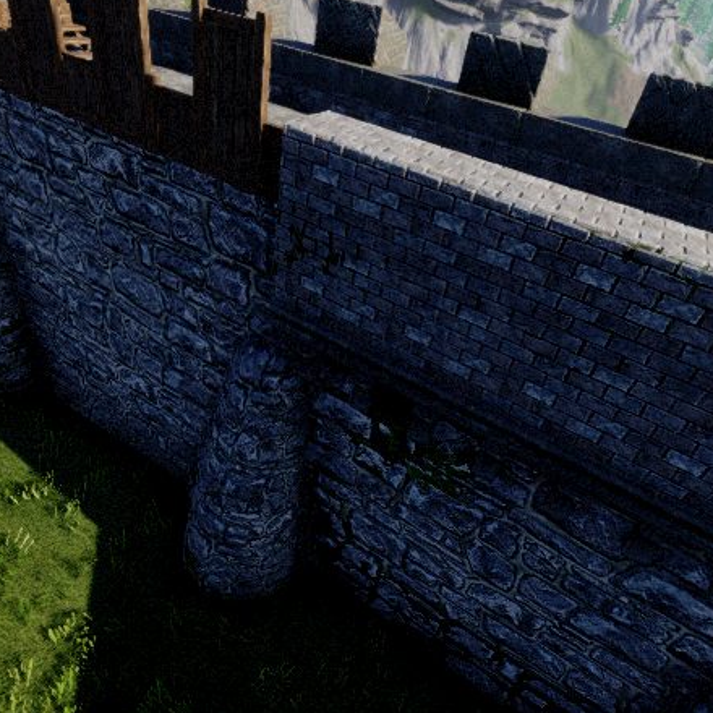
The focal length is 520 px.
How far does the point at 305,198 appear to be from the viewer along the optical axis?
612 centimetres

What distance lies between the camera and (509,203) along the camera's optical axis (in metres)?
4.90

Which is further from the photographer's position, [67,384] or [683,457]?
[67,384]

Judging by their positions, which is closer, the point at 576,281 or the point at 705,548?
the point at 576,281

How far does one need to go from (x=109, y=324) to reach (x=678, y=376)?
10.2m

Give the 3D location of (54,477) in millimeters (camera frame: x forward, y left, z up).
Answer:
(11658, 6665, -2617)

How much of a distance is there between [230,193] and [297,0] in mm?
85665

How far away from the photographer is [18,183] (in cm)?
1012

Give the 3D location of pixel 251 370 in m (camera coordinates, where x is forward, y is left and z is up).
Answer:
(8.33, 1.68, -0.19)

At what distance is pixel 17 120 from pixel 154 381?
555 cm

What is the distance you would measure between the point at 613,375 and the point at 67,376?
41.9ft

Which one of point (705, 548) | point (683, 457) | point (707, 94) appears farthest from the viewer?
point (707, 94)

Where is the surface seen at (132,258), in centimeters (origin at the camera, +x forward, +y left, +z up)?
(936, 411, 182)

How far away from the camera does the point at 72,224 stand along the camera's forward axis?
983 centimetres

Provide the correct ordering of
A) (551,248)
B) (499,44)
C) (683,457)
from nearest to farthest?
(551,248) → (683,457) → (499,44)

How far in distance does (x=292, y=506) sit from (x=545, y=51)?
8.74m

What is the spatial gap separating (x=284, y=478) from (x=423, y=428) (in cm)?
304

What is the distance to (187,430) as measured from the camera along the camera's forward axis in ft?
37.2

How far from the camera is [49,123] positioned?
8.70 meters

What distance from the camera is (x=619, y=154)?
7712 millimetres

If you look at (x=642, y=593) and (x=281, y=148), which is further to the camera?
(x=642, y=593)

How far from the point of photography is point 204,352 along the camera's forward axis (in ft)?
31.5

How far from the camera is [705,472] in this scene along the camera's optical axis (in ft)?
17.2
